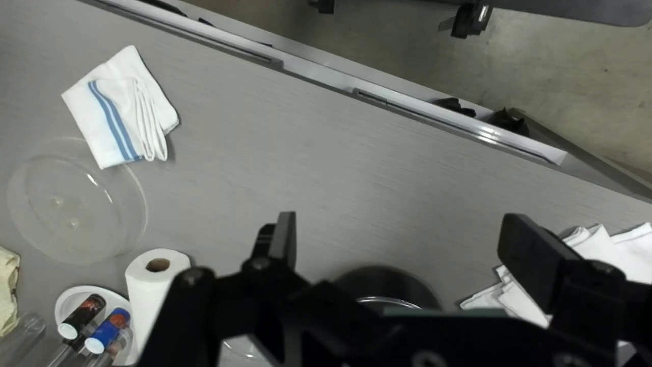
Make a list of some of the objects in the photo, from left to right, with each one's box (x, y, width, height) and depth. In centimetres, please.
1. clear plastic bottle: [0, 313, 45, 54], 89.3 cm
2. clear glass bowl: [7, 138, 140, 127], 73.5 cm
3. white plate: [55, 285, 84, 81], 84.1 cm
4. white towel with blue stripes: [62, 45, 117, 124], 62.1 cm
5. paper towel roll: [125, 249, 66, 103], 66.1 cm
6. black round pot: [334, 266, 107, 48], 61.3 cm
7. white cloth: [460, 223, 192, 104], 60.1 cm

